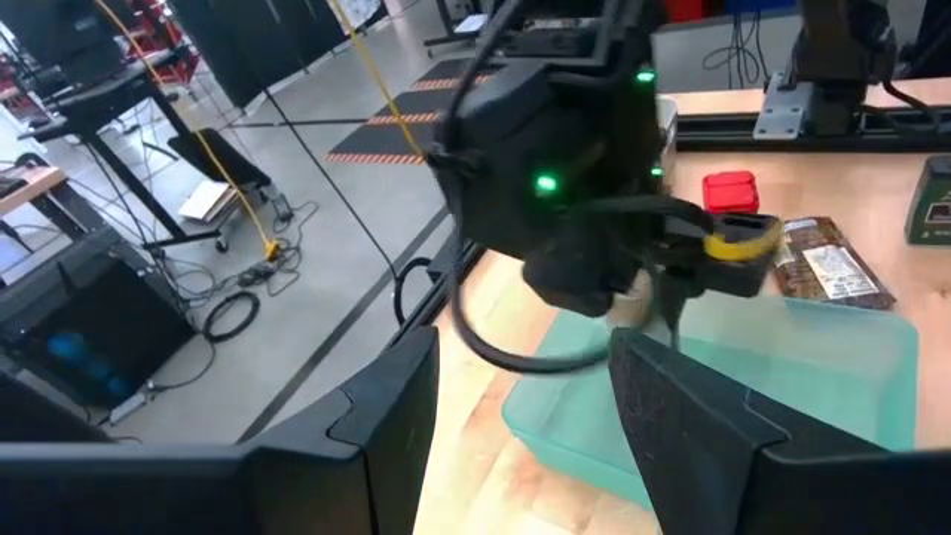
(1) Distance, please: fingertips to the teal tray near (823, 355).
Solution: roughly 405 mm
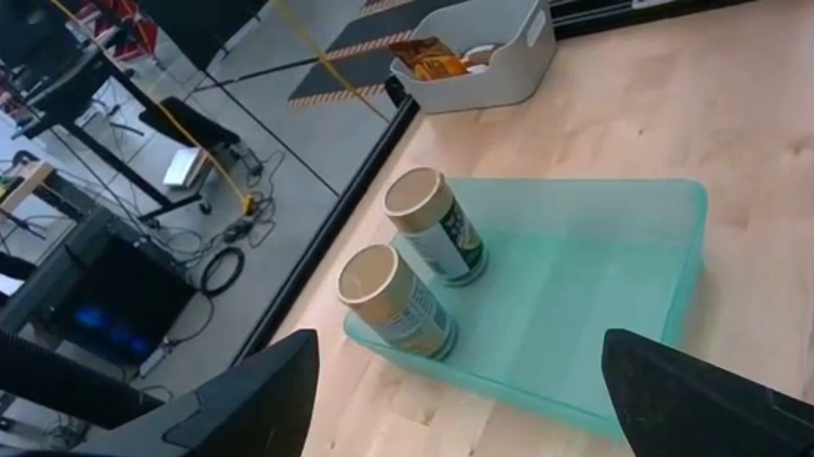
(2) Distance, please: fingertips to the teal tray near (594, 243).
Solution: roughly 355 mm
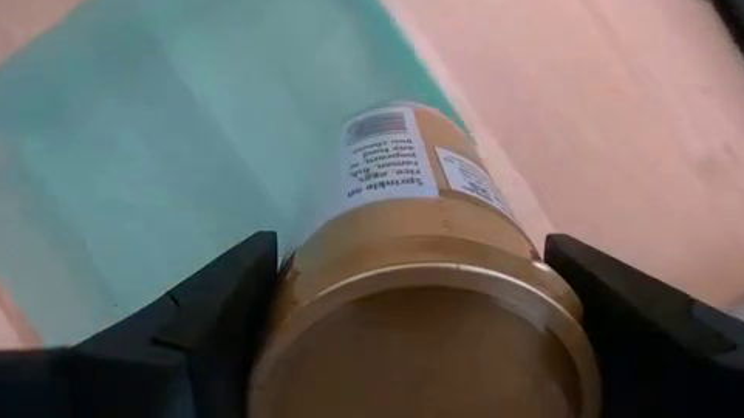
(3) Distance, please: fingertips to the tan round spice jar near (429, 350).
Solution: roughly 33 mm
